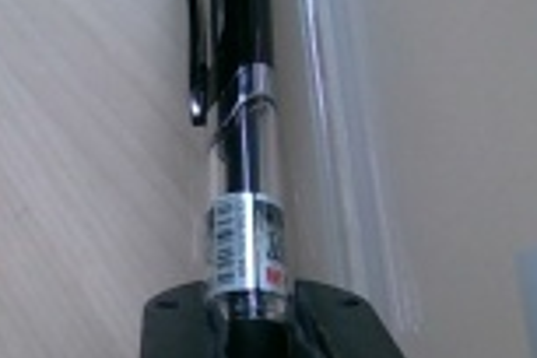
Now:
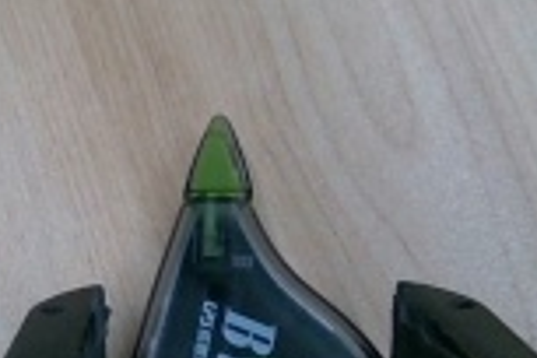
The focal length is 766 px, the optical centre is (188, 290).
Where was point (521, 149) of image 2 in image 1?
out of view
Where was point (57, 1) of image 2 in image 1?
out of view
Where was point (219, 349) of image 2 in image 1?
out of view
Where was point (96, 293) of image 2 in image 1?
on the gripper
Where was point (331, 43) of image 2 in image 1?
out of view
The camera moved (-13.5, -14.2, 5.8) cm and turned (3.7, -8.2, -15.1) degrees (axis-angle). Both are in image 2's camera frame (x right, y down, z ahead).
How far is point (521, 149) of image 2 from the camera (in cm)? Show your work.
In image 1: out of view, so can't triangulate
Depth by eye ≈ 12.0 cm
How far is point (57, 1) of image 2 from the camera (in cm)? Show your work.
In image 1: out of view, so can't triangulate
Depth by eye ≈ 12.8 cm
